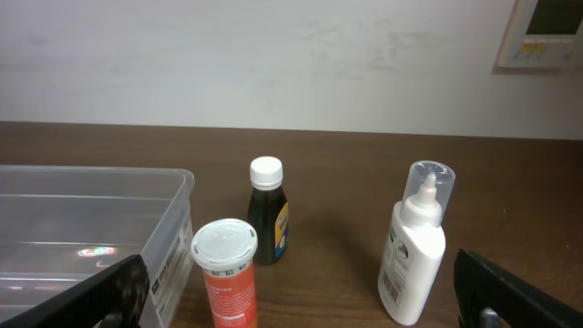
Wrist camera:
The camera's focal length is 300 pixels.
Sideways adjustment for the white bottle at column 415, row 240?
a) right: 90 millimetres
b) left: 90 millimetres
a
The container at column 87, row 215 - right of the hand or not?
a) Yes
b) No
b
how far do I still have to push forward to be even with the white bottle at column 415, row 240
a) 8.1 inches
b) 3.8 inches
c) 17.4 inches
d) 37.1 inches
b
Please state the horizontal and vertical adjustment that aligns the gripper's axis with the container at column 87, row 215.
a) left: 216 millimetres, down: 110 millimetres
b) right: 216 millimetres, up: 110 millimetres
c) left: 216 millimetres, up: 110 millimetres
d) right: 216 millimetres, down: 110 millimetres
a
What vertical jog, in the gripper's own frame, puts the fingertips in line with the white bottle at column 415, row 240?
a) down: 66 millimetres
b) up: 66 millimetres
a
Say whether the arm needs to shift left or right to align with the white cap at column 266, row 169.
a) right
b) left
b
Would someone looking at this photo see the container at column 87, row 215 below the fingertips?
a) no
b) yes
a
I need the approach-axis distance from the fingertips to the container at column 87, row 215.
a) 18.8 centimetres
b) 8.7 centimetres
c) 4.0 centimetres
a
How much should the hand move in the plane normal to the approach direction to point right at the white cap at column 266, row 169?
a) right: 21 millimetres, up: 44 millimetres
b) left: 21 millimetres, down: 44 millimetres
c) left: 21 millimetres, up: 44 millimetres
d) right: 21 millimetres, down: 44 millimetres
b
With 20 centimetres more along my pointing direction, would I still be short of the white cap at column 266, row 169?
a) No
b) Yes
a
